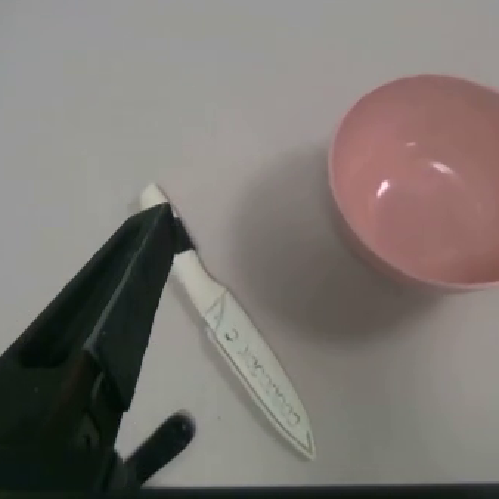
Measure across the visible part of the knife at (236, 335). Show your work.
Real span ≈ 2.5 cm
Edges: (219, 348), (253, 325)
Apparent span = √((253 - 219)² + (348 - 325)²) = 41 px
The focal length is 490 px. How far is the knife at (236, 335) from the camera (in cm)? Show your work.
Distance = focal length × real span / apparent span = 490 × 2.5 / 41 = 29.9 cm
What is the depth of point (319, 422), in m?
0.295
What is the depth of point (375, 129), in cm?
33.4
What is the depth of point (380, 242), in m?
0.333
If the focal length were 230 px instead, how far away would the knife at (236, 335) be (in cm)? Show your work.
Distance = focal length × real span / apparent span = 230 × 2.5 / 41 = 14.0 cm
